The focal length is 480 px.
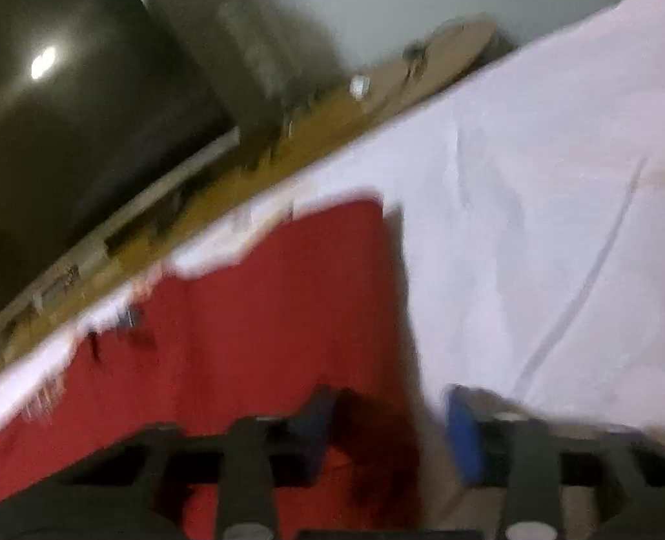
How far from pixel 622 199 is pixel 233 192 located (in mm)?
719

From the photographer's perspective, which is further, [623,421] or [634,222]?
[634,222]

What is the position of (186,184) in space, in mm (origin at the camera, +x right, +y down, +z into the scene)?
(-291, -168, 916)

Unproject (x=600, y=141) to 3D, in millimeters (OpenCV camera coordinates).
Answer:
(133, -67, 209)

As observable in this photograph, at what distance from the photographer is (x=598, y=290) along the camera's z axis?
0.496 ft

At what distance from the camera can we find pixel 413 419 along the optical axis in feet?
0.49

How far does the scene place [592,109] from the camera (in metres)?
0.24

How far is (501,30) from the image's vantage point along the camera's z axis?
993 millimetres

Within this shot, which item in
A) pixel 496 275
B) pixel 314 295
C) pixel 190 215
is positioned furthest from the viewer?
pixel 190 215

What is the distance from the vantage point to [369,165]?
1.103 ft

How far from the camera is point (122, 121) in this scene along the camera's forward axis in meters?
0.81

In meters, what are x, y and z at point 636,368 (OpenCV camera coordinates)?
(0.091, 0.030, 0.122)

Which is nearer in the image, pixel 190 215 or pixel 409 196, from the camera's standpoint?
pixel 409 196

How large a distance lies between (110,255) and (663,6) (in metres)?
1.02

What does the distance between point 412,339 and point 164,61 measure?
0.77 m

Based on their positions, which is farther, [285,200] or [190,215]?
[190,215]

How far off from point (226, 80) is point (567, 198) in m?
0.84

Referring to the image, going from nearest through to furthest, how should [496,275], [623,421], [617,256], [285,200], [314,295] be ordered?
[623,421]
[617,256]
[496,275]
[314,295]
[285,200]

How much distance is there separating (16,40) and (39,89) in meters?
0.11

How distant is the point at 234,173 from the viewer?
0.90 meters

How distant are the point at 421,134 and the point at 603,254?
19.7 cm

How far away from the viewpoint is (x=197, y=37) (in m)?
0.85

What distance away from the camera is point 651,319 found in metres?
0.13
